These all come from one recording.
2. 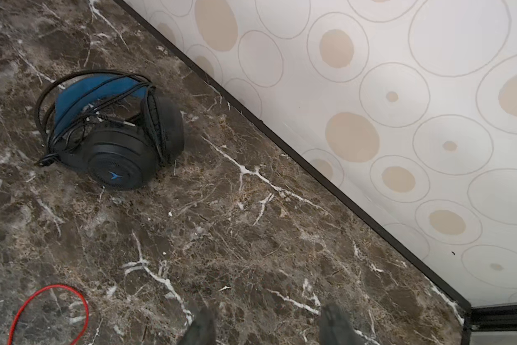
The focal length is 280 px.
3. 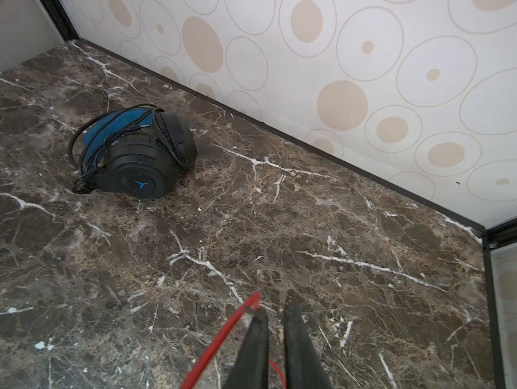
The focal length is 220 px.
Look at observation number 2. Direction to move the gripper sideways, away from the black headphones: right.
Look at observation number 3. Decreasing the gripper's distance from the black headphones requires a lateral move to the left.
